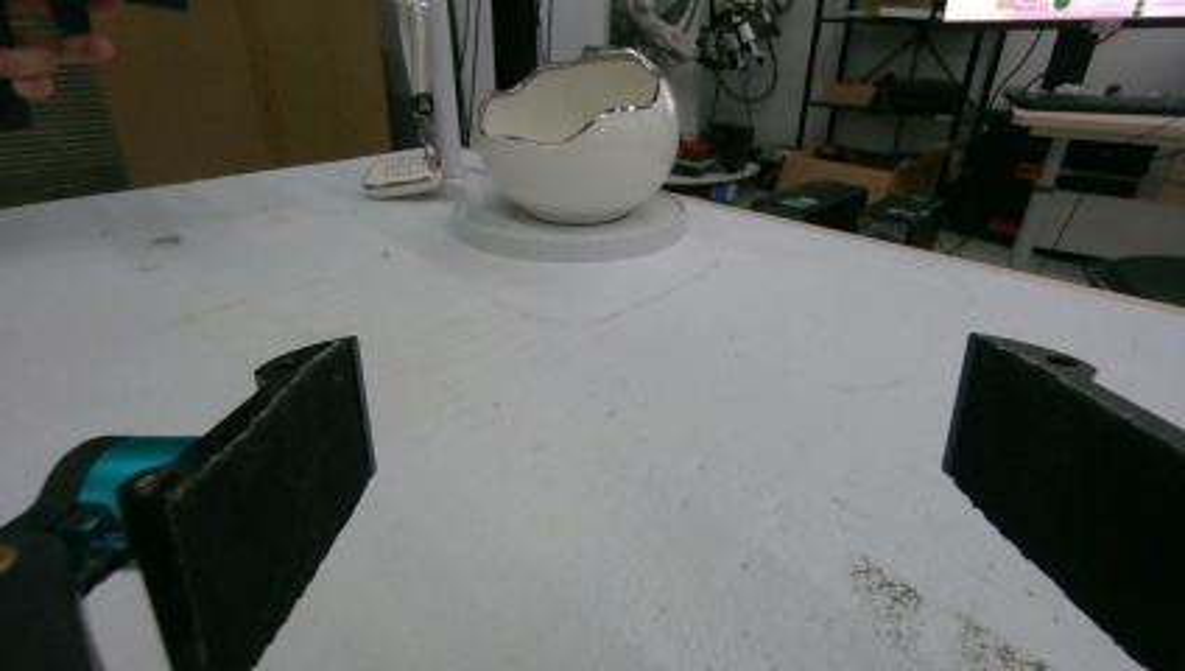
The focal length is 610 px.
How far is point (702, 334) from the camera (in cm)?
29.3
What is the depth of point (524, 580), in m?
0.162
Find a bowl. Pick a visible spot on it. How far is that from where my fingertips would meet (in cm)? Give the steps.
Where the fingertips would meet: at (639, 370), depth: about 11.2 cm
Bowl: at (593, 146), depth: about 35.2 cm
Forward = object depth - fingertip depth = 35.2 - 11.2 = 24.0 cm
Right of the fingertips: about -0.8 cm
Down from the fingertips: about -11.5 cm
Total distance = sqrt(forward^2 + right^2 + down^2) = sqrt(24.0^2 + (-0.8)^2 + (-11.5)^2) = 26.6 cm
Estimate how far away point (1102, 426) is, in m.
0.066
